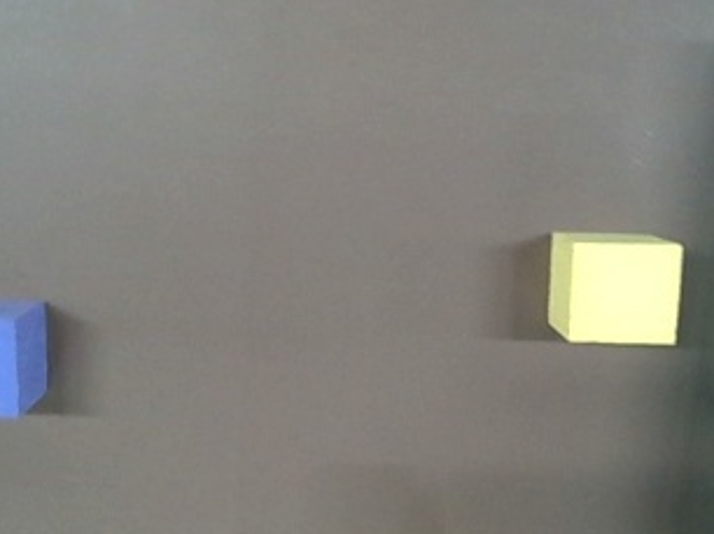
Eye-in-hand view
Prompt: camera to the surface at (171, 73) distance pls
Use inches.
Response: roughly 22.3 inches

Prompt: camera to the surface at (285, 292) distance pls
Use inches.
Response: roughly 23.0 inches

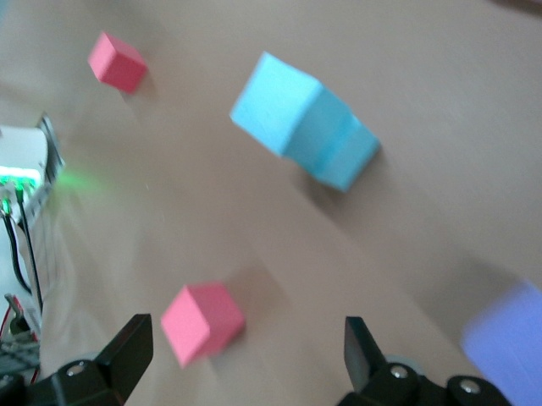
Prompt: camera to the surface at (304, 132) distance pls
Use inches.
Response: roughly 9.4 inches

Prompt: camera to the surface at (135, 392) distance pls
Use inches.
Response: roughly 19.2 inches

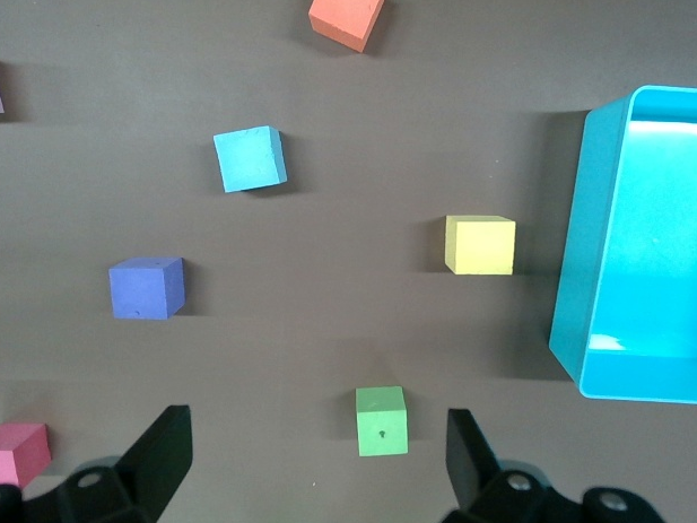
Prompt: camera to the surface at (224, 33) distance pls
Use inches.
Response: roughly 19.2 inches

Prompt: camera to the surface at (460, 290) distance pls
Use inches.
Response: roughly 21.6 inches

